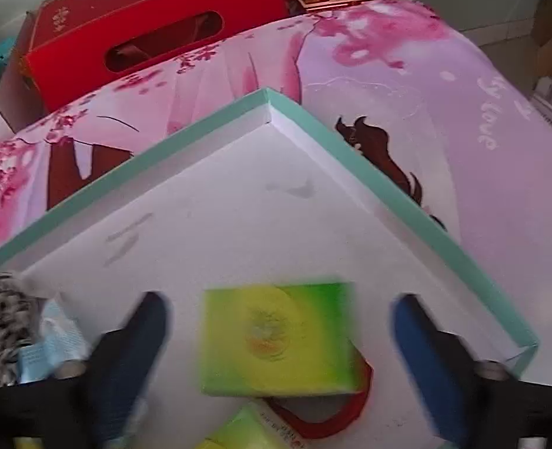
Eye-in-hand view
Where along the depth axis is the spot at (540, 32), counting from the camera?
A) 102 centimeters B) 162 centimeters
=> A
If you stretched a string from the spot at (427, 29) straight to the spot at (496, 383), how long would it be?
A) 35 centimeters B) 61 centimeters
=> A
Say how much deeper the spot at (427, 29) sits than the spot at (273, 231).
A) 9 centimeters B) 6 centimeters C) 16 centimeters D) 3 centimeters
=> A
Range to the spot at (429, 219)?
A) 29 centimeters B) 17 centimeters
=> B
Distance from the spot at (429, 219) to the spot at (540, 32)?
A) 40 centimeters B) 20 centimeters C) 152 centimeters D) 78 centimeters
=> C
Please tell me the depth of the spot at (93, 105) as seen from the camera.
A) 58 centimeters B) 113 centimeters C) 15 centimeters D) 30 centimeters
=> D
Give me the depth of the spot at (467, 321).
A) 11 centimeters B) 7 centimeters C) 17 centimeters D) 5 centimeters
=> C
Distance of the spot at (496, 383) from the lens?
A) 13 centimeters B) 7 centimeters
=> B
